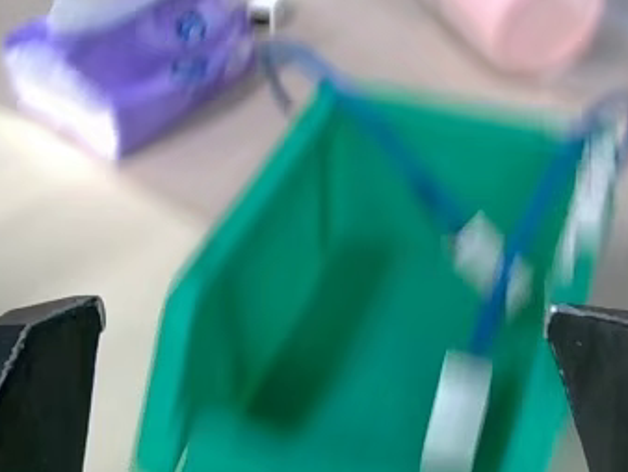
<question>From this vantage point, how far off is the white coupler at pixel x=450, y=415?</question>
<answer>24.4 cm.</answer>
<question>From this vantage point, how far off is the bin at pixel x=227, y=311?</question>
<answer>24.0 cm.</answer>
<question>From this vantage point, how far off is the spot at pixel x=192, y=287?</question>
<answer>22.2 cm.</answer>
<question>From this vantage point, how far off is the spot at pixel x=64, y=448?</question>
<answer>7.8 cm.</answer>
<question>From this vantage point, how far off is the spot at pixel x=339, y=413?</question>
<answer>25.8 cm.</answer>
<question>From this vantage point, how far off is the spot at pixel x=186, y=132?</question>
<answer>43.6 cm.</answer>
